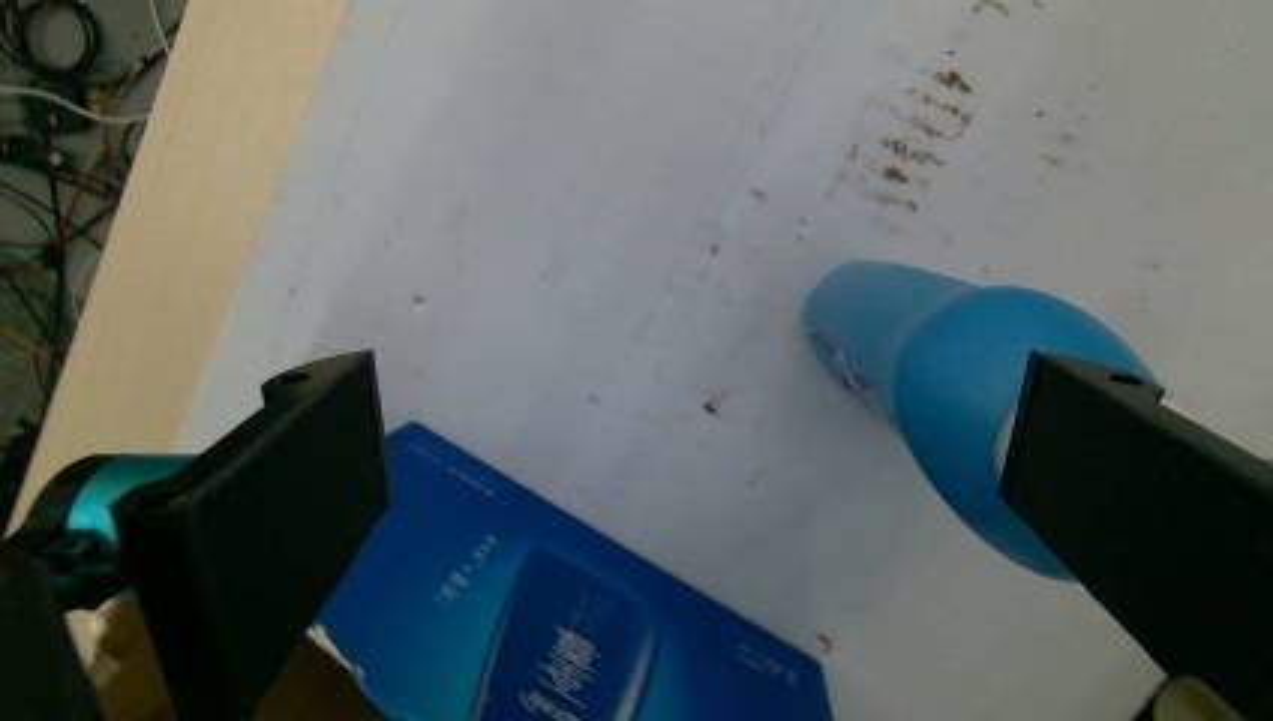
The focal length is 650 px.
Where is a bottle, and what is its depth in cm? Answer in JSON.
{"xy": [938, 395], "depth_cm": 14.5}
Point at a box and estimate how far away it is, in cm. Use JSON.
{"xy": [553, 632], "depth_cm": 24.3}
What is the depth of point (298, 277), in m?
0.337
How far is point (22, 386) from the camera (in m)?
1.251
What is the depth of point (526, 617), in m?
0.243
